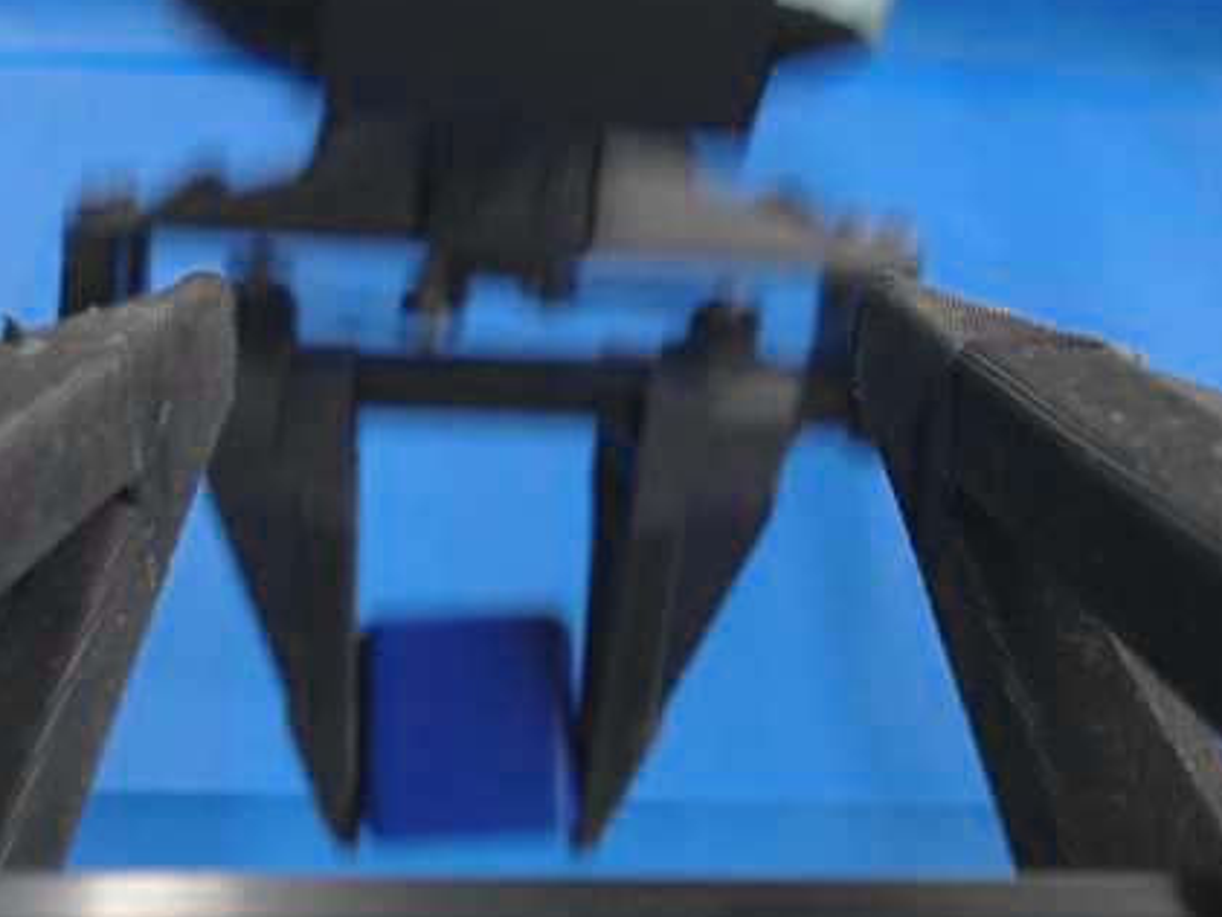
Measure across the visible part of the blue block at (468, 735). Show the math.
Real size ≈ 3.3 cm
Edge pixels: (468, 616), (468, 840)
Size in the image = 840 - 616 = 224 px
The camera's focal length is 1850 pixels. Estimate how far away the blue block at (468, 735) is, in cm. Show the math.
Distance from the camera = focal length × real size / size in the image = 1850 × 3.3 / 224 = 27.3 cm
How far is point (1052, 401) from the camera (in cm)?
12.2
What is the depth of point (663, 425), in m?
0.263
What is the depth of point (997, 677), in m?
0.132
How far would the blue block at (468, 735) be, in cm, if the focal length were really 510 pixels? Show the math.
Distance from the camera = focal length × real size / size in the image = 510 × 3.3 / 224 = 7.5 cm
